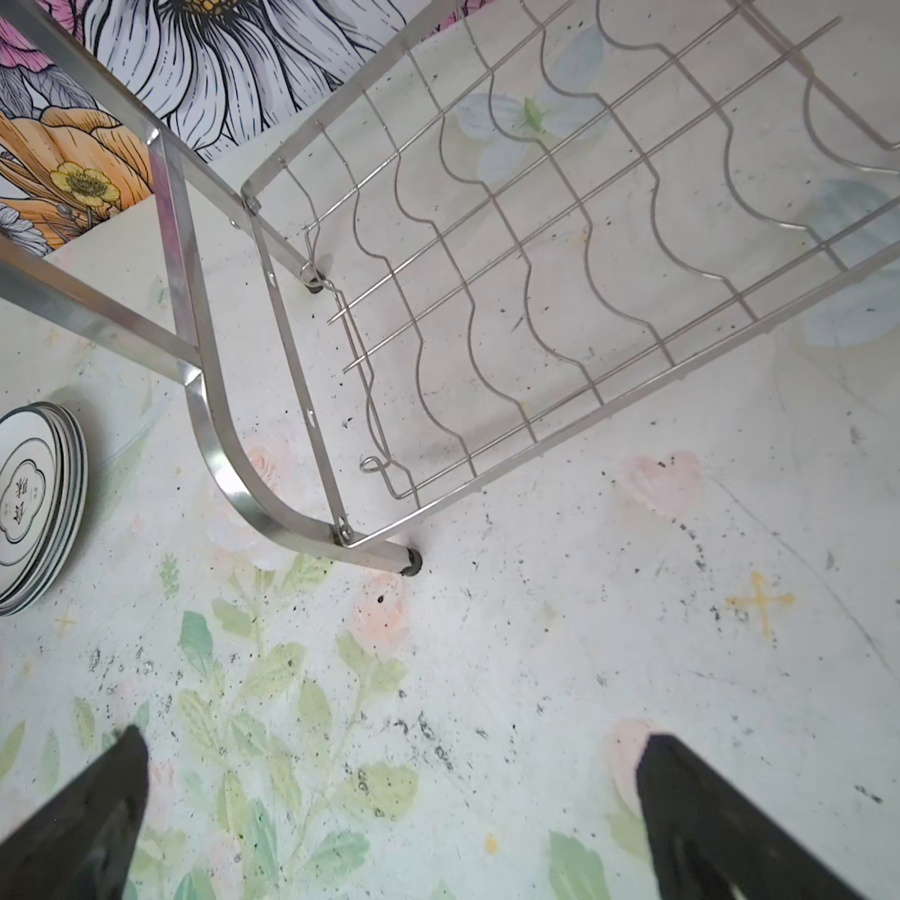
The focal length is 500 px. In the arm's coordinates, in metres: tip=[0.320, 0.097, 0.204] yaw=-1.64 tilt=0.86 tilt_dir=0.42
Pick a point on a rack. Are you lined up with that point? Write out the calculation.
Rack: at (535, 276)
Where the gripper would land, going straight down: (570, 675)
Error right in the picture ≈ 0.002 m
Error up in the picture ≈ 0.221 m
Picture right, in the arm's axes = (cos(yaw), sin(yaw)) = (cos(-1.64), sin(-1.64)) = (-0.069, -0.998)
Picture up, in the arm's axes = (-sin(yaw), cos(yaw)) = (0.998, -0.069)
Move = error right * picture right + error up * picture up = 0.002 * (-0.069, -0.998) + 0.221 * (0.998, -0.069) = (0.220, -0.017) m
New position = tip + move = (0.320, 0.097) + (0.220, -0.017) = (0.540, 0.080) m
Length of the move = sqrt(0.220^2 + (-0.017)^2) = 0.221 m
Lined up (within 0.02 m)? 0.221 >= 0.02, so no
